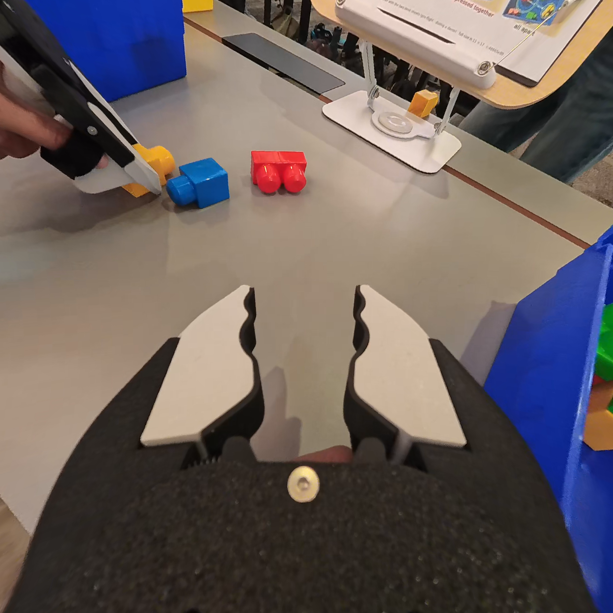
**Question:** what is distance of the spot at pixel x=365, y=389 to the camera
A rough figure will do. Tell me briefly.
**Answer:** Close to 0.07 m.

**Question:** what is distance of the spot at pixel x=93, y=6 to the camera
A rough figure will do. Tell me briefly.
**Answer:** Close to 0.28 m.

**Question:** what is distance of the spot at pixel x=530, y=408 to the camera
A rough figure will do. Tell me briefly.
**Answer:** Close to 0.15 m.

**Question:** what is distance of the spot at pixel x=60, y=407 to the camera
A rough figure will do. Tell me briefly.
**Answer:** Close to 0.17 m.

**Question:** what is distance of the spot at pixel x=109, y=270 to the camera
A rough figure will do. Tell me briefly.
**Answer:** Close to 0.23 m.

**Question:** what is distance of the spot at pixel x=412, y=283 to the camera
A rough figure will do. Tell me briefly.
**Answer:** Close to 0.28 m.

